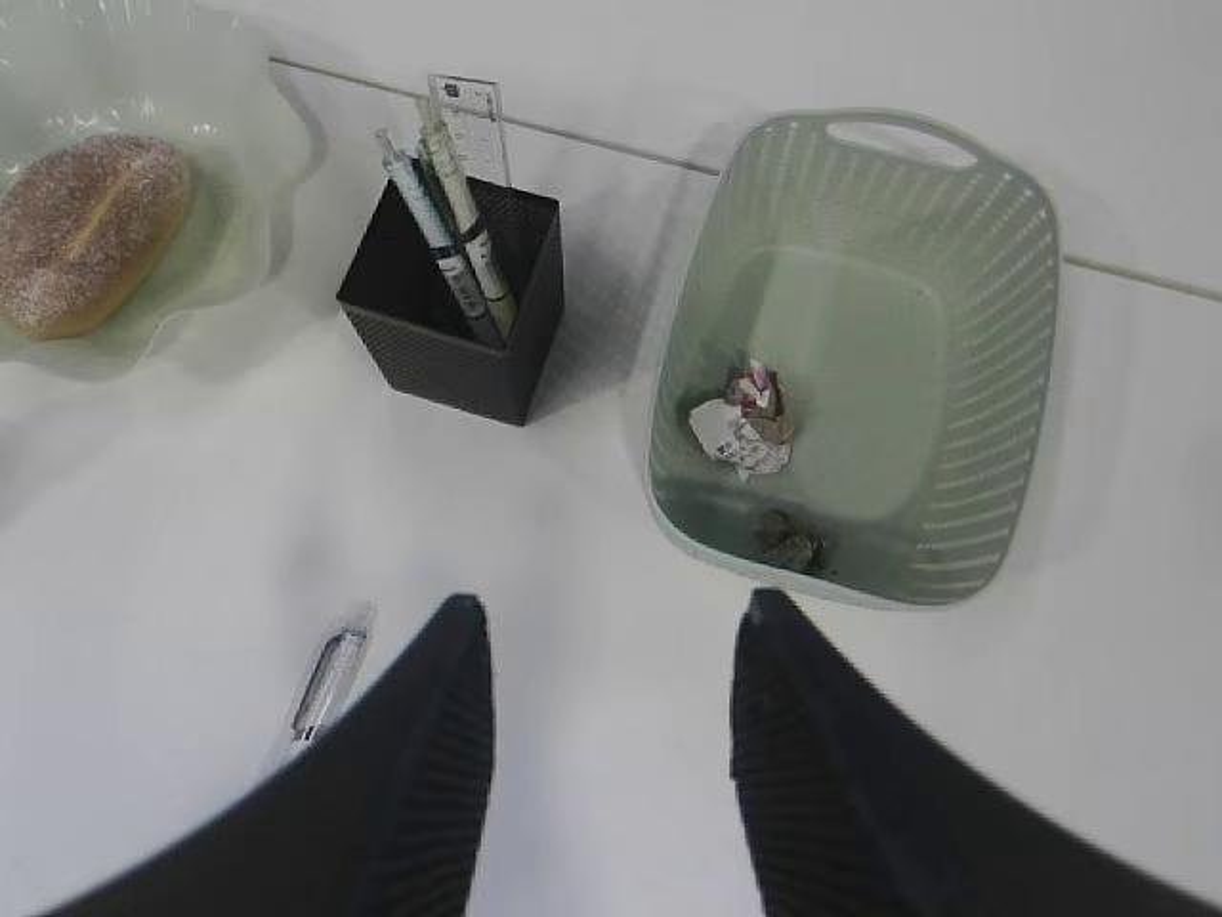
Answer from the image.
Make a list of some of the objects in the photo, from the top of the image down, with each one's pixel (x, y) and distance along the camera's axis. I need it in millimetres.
pale green bowl: [184, 73], 501 mm
clear plastic ruler: [472, 109], 364 mm
clear pen: [436, 138], 367 mm
bread bun: [86, 222], 437 mm
clear pen: [451, 260], 414 mm
green plastic basket: [900, 277], 494 mm
black pen holder: [394, 293], 424 mm
crumpled wrapper: [749, 428], 452 mm
dark crumpled object: [785, 541], 433 mm

